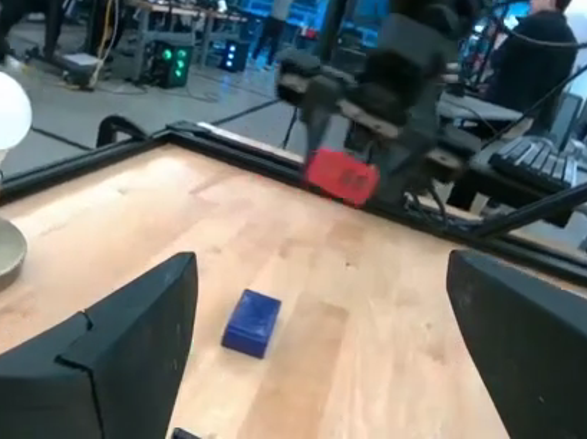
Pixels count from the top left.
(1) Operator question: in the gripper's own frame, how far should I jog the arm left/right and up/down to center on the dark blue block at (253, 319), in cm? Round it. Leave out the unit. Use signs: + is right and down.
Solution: (-3, 17)
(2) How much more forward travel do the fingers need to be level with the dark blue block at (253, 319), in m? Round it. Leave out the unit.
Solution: 0.21
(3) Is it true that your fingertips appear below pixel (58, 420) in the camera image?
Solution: no
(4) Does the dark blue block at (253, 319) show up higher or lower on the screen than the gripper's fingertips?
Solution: lower
